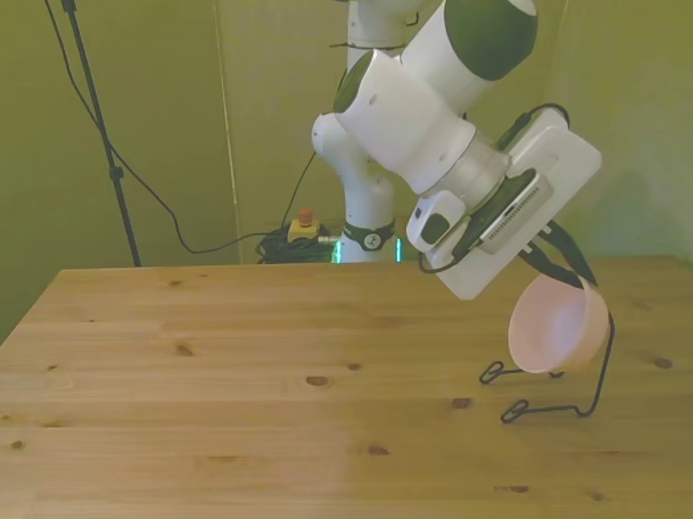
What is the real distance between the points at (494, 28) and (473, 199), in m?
0.154
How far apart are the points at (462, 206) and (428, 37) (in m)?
0.172
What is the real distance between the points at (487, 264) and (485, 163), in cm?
11.2
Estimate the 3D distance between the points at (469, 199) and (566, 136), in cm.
11.2
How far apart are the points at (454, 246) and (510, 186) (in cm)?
8.0
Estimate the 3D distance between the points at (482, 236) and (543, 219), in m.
0.062
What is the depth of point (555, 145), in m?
0.519
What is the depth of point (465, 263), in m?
0.568
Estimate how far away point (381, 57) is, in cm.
50.8
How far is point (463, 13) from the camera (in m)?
0.484
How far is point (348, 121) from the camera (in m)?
0.517
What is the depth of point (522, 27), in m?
0.482
